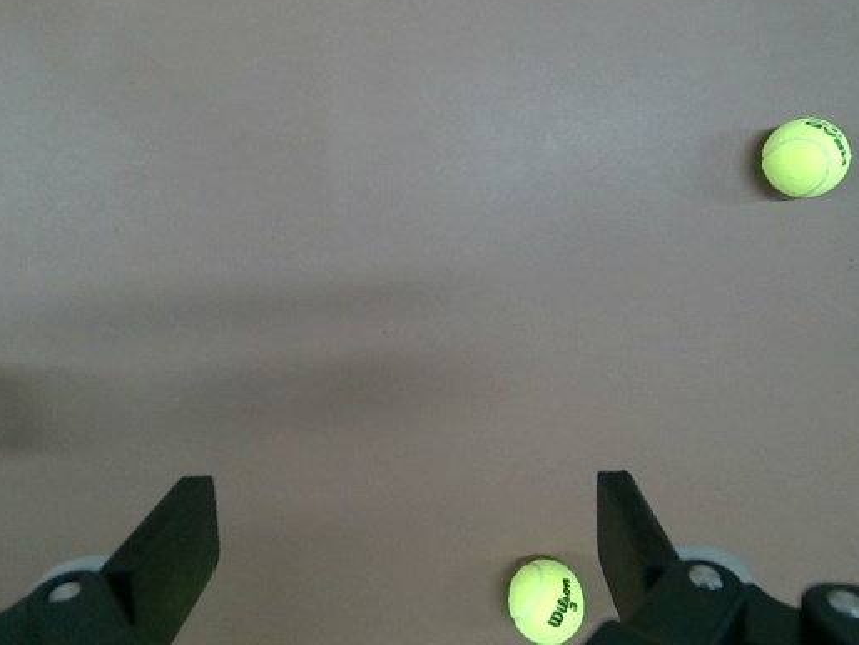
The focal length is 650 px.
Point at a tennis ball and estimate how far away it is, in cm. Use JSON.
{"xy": [808, 151], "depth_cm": 52.3}
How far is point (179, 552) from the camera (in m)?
0.129
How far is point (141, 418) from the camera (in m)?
0.611
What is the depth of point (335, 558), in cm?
62.0
